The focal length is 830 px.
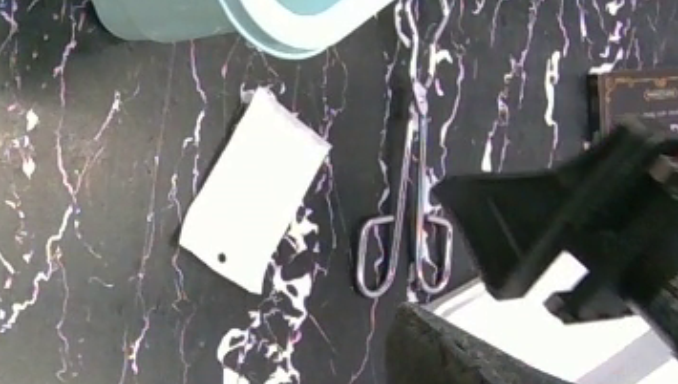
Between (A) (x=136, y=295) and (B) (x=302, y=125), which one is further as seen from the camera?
(B) (x=302, y=125)

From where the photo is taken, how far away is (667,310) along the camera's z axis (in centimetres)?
37.1

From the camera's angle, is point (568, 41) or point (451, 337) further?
point (568, 41)

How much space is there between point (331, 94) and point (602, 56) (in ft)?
0.851

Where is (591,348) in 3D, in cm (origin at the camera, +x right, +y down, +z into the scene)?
(16.9, 10.9, 61.7)

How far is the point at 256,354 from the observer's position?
0.456 m

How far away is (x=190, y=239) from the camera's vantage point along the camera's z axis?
42.1 cm

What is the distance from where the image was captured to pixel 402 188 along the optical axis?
526 millimetres

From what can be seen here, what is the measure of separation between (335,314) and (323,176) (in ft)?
0.264

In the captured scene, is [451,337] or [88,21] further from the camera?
[88,21]

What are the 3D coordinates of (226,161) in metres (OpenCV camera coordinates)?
(-0.060, -0.016, 0.437)

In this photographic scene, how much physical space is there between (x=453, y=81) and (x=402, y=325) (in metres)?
0.427

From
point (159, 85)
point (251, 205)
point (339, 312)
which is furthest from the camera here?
point (339, 312)

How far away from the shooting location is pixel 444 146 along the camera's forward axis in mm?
551

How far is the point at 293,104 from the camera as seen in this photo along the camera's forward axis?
0.472 m

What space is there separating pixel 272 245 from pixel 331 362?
0.273ft

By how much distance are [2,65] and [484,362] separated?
309 mm

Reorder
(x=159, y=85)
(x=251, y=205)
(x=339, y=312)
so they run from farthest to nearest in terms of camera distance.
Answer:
(x=339, y=312) → (x=251, y=205) → (x=159, y=85)

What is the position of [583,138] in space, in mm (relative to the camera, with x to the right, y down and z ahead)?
(170, -38, 645)

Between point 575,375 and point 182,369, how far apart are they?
11.94 inches

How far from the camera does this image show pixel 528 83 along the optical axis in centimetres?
60.5

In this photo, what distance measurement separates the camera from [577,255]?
1.288 ft

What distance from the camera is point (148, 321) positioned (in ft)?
1.345
